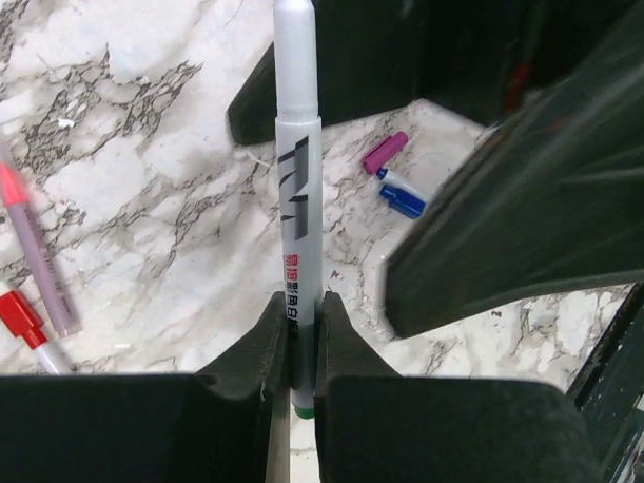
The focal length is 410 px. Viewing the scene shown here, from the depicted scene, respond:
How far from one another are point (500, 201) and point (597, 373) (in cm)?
36.7

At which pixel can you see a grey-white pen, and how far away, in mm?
(299, 181), 92 mm

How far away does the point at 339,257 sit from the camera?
0.292m

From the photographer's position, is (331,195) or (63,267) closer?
(63,267)

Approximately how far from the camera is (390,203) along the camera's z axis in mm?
303

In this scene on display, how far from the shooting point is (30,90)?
0.252 m

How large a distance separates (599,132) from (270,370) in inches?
2.75

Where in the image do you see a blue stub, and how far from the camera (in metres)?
[402,198], 0.300 metres

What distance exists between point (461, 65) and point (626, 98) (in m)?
0.090

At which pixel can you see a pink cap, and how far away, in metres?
(386, 152), 0.302 metres

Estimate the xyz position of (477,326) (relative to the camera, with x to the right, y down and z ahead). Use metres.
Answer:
(0.121, 0.066, 0.316)

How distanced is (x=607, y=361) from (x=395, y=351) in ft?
0.665

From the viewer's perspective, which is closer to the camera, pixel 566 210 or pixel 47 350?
pixel 566 210

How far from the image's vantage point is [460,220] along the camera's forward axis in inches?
2.60

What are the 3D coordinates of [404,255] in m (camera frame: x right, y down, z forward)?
(0.014, 0.002, 0.072)

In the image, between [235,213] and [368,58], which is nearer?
[368,58]

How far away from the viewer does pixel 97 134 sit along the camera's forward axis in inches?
10.20

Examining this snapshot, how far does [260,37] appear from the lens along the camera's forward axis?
296 mm

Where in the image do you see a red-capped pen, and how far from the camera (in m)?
(20, 324), 0.226 m

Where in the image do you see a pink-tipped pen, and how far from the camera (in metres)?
(36, 266), 0.232 metres

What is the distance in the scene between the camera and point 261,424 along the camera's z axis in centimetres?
5.8

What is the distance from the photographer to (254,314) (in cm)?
27.1
